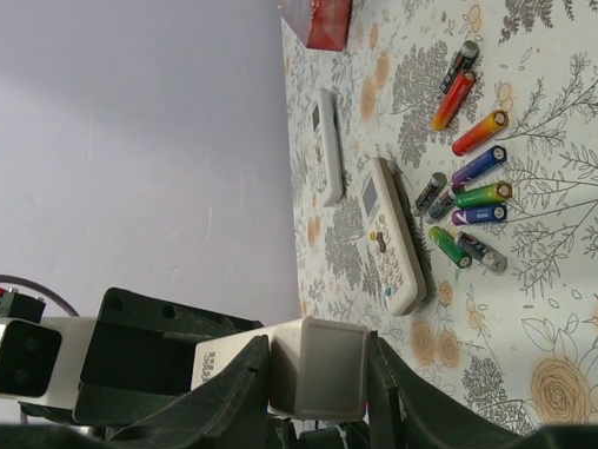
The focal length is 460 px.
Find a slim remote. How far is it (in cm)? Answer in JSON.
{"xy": [327, 143], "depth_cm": 52.0}
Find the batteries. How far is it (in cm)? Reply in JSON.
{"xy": [474, 177], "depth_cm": 27.6}
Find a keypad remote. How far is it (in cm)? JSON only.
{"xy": [397, 236], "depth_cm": 35.2}
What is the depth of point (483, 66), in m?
0.269
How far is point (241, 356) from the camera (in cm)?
12.6
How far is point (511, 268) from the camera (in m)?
0.258
